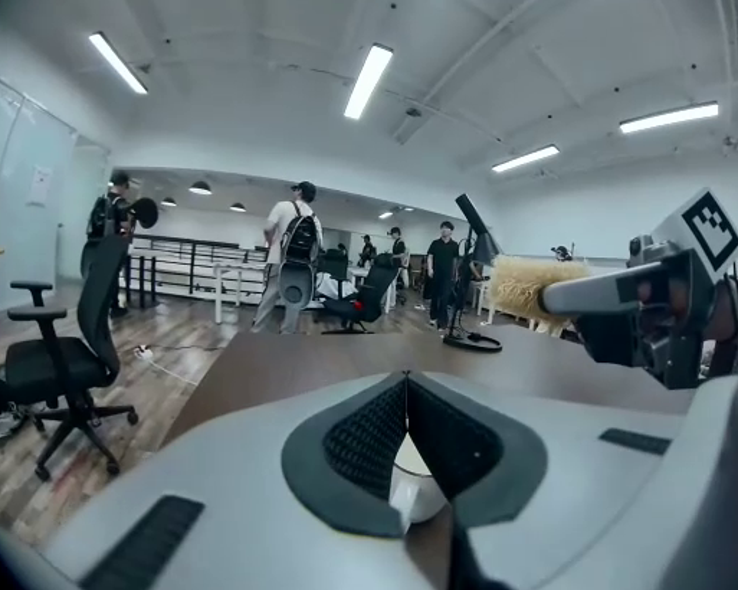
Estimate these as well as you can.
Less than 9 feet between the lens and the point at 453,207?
No
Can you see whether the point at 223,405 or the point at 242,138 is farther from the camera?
The point at 242,138
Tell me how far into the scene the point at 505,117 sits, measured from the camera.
Roughly 7.2 feet
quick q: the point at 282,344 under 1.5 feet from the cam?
No
